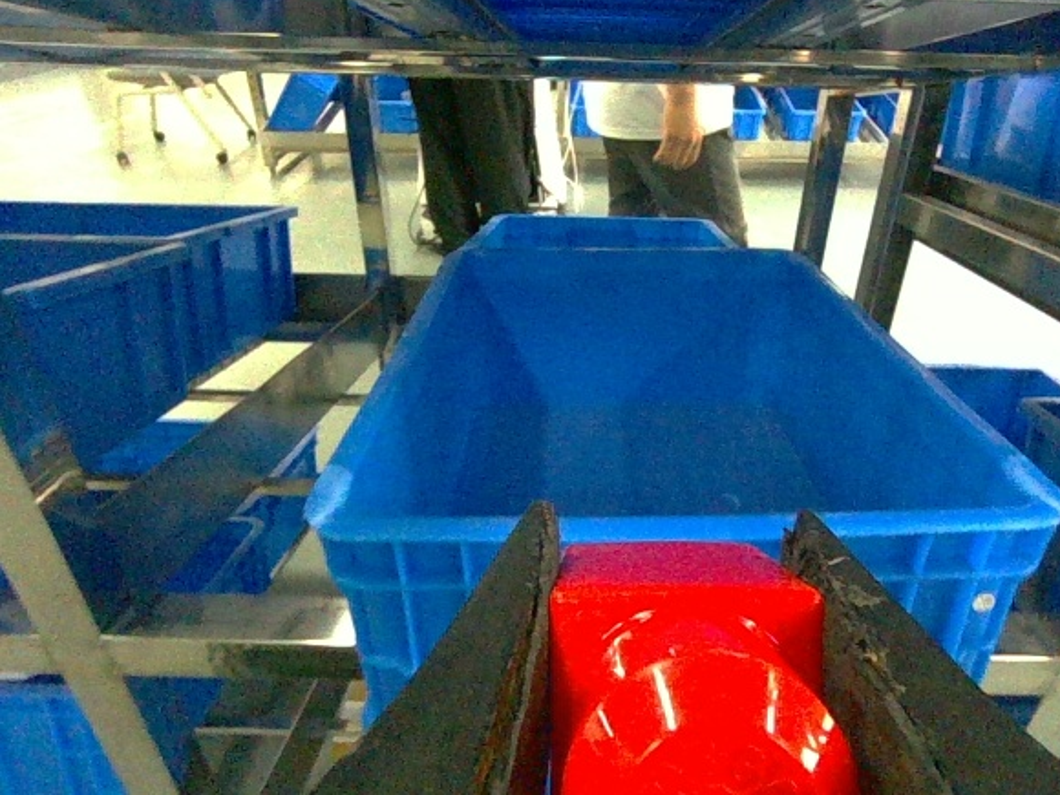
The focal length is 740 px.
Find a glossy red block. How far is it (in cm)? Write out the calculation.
Pixel: (686, 651)
Edge pixels: (552, 668), (821, 668)
Span in pixels = 821 - 552 = 269 px
Actual span ~ 2.8 cm
Distance from the camera = focal length * actual span / span in pixels = 740 * 2.8 / 269 = 7.7 cm
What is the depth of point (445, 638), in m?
0.073
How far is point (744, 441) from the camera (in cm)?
68.7
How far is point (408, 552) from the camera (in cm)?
29.2
